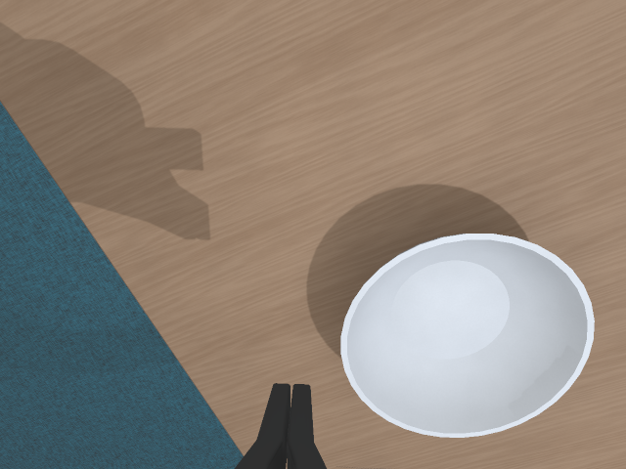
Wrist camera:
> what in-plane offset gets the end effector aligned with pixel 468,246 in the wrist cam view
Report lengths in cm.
7.8 right and 2.8 up
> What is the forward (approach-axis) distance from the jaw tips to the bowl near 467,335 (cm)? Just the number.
9.0
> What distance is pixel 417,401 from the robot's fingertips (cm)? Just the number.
11.4
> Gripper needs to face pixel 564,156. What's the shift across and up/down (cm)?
12.1 right and 6.9 up
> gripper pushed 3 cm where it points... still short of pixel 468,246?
yes
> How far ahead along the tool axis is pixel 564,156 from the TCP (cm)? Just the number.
8.9
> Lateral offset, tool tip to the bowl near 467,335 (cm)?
8.8 right
